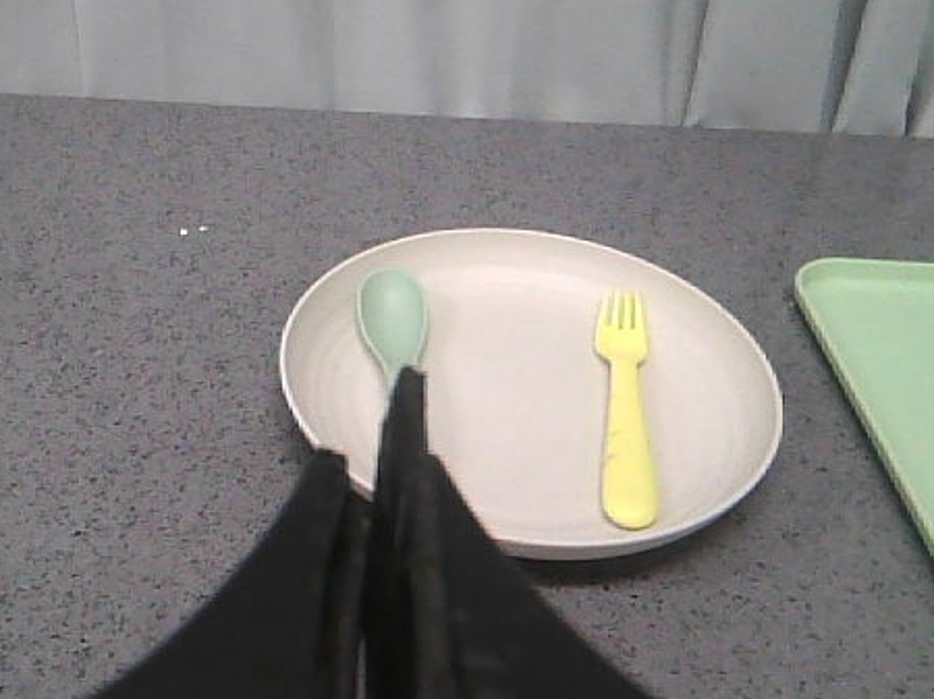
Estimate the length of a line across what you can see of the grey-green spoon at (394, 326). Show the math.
Real size ≈ 3.6 cm
Edges: (362, 337), (429, 315)
Size in pixels = √((429 - 362)² + (337 - 315)²) = 71 px
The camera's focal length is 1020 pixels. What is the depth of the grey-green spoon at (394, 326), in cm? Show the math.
Distance = focal length · real size / size in pixels = 1020 · 3.6 / 71 = 51.7 cm
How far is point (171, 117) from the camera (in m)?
0.73
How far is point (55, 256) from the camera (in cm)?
57.7
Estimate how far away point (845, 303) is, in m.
0.56
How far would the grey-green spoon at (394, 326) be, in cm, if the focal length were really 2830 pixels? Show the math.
Distance = focal length · real size / size in pixels = 2830 · 3.6 / 71 = 143.5 cm
